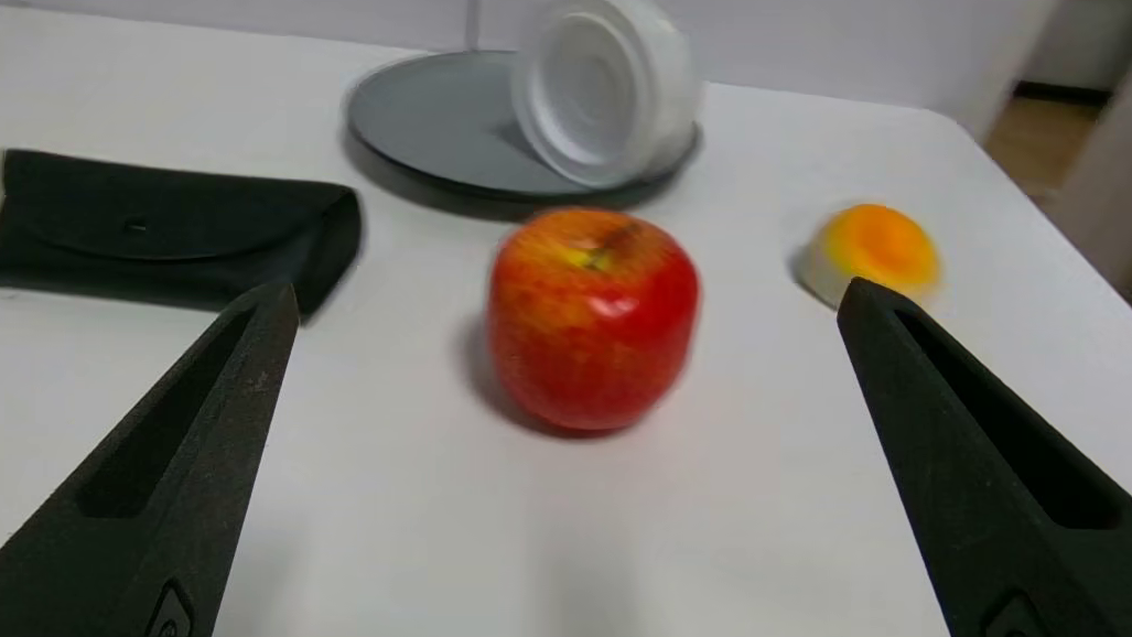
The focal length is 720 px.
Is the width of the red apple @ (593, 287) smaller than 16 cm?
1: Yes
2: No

1

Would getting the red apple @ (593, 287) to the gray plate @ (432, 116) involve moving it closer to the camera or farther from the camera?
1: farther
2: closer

1

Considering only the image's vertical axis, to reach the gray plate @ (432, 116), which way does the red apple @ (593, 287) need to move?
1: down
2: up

2

